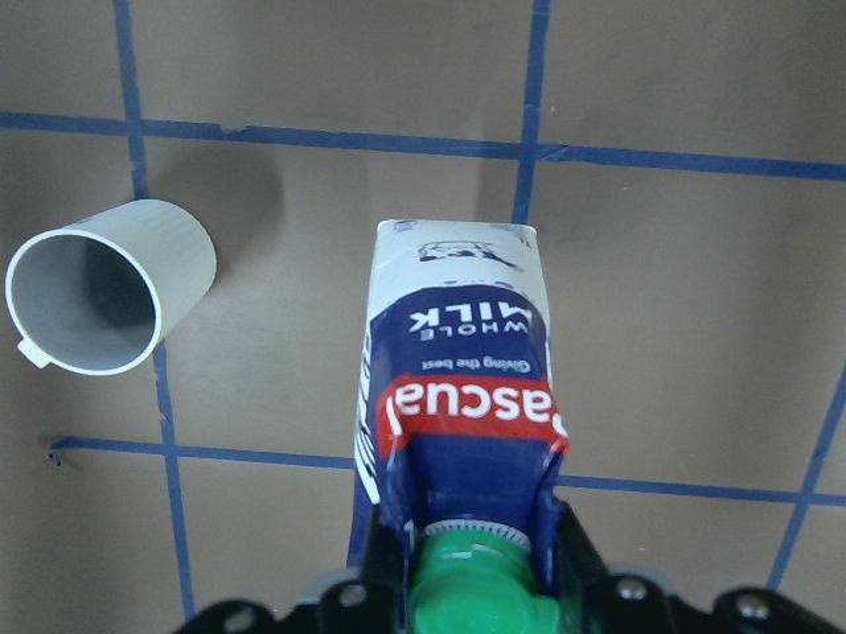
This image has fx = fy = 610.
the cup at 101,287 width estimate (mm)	82
